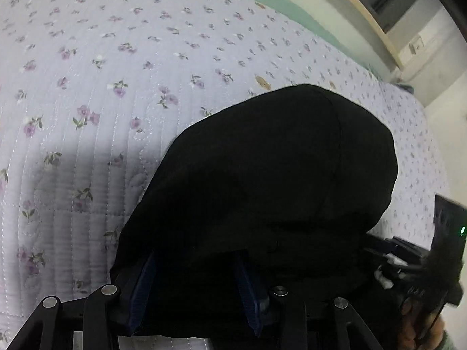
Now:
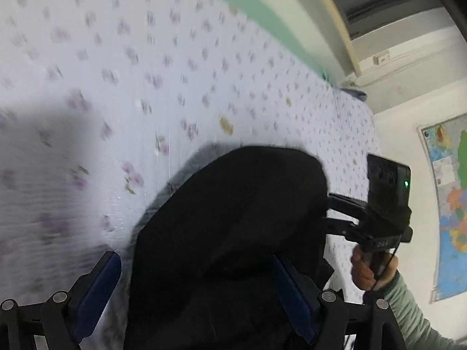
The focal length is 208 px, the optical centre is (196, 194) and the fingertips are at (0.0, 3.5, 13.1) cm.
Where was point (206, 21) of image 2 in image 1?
[238, 13]
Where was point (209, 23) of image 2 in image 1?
[241, 15]
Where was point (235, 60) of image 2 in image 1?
[269, 42]
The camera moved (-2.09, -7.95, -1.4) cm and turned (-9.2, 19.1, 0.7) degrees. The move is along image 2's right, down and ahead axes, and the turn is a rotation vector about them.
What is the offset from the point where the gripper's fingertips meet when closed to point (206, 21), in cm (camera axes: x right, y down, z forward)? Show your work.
In image 1: (238, 13)
Lens distortion: too large to triangulate
Estimated depth ≈ 18.5 cm
Right of the camera ≈ 1.2 cm
Down from the camera ≈ -20.8 cm
Offset = (right, down, depth) - fingertips = (1.2, -20.8, 18.5) - (0.0, 3.5, 13.1) = (1.2, -24.3, 5.4) cm
If I closed now, would that point be between the fingertips? no
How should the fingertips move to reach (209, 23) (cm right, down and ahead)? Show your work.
In image 1: (241, 15)
Lens distortion: too large to triangulate
Estimated depth ≈ 18.8 cm
Right of the camera ≈ 1.6 cm
Down from the camera ≈ -20.7 cm
Offset = (right, down, depth) - fingertips = (1.6, -20.7, 18.8) - (0.0, 3.5, 13.1) = (1.6, -24.2, 5.7) cm
If I closed now, would that point be between the fingertips? no
